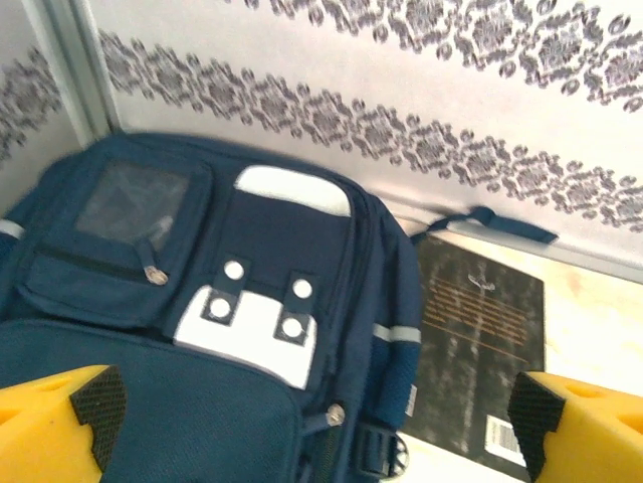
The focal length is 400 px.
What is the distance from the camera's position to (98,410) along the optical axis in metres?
0.084

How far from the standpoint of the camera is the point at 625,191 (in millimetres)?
427

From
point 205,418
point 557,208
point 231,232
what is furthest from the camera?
point 557,208

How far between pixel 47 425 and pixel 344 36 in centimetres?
37.7

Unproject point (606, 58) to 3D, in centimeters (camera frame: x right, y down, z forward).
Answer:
(24.6, -15.7, 33.0)

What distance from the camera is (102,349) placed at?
28.0 centimetres

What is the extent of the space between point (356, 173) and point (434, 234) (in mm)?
121

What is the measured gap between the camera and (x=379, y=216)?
37.3cm

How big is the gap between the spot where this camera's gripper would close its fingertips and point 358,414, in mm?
220

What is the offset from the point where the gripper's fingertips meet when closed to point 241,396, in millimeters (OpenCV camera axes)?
(-52, 71, 181)

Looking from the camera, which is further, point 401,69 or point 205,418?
point 401,69

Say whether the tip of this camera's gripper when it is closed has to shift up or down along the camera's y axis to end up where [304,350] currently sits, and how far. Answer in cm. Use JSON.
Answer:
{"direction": "down", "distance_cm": 4.8}

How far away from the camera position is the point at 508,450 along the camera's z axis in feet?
1.068

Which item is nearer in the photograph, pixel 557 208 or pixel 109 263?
pixel 109 263

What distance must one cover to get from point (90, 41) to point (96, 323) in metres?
0.301

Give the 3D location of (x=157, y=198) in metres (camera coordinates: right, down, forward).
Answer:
(-0.141, -0.041, 0.353)

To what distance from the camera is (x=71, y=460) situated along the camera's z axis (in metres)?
0.076

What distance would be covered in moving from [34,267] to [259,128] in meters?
0.269

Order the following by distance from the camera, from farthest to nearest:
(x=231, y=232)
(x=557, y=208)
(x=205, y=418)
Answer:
1. (x=557, y=208)
2. (x=231, y=232)
3. (x=205, y=418)

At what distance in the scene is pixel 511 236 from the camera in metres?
0.488

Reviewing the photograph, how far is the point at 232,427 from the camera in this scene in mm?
264

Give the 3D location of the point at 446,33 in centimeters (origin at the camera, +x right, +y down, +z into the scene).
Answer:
(11.5, -18.4, 34.3)

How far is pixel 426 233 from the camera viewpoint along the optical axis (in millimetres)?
450

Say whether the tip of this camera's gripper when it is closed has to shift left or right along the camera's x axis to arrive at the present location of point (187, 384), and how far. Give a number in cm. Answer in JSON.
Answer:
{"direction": "left", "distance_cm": 9.0}

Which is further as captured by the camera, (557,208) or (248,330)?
(557,208)

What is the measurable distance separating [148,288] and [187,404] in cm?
9.8

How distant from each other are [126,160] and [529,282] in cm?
43.1
